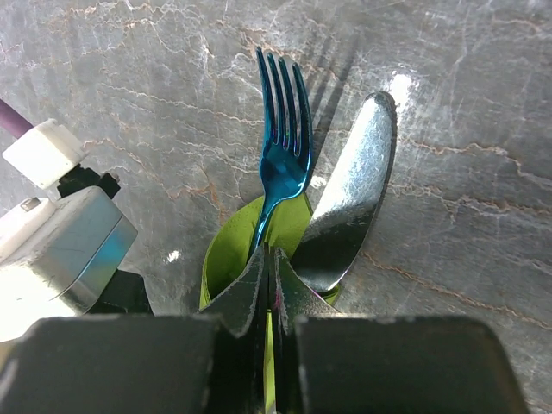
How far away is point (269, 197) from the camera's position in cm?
14.1

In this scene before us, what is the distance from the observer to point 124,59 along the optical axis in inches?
7.18

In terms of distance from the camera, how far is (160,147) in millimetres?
186

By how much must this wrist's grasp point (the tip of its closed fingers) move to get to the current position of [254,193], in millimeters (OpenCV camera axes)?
(-7, -27, 4)

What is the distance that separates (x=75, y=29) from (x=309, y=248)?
19.6 cm

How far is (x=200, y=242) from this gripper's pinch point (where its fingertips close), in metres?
0.056

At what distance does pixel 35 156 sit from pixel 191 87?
7.1cm

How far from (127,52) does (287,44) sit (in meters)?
0.105

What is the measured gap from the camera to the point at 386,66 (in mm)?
103

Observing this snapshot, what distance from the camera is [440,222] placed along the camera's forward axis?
107 millimetres

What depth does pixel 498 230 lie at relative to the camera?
0.098m

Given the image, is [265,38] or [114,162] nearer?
[265,38]

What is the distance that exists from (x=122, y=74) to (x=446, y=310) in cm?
19.6

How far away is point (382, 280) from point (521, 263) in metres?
0.044

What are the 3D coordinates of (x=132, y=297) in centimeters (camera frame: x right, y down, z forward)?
(-6.6, 4.1, 15.5)

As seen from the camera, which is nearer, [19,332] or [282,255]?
[19,332]

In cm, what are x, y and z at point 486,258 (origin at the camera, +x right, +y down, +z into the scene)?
(6.5, 1.5, 10.2)

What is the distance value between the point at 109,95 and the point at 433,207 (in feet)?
0.621

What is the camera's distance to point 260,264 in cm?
12.0

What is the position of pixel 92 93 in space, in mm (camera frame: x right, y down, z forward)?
(-116, -73, 213)

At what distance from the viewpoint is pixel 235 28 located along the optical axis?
0.436 ft

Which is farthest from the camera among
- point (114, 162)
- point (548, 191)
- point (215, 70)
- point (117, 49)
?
point (114, 162)

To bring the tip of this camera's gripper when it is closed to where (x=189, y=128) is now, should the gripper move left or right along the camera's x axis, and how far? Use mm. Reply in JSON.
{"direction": "left", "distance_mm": 40}

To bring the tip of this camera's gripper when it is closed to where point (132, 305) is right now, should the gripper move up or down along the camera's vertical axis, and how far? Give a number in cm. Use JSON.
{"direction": "down", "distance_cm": 2.5}

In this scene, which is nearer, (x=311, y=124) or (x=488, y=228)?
(x=488, y=228)

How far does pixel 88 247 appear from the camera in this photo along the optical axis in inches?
4.06

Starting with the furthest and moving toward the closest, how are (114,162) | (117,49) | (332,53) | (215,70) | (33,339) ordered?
(114,162)
(117,49)
(215,70)
(332,53)
(33,339)
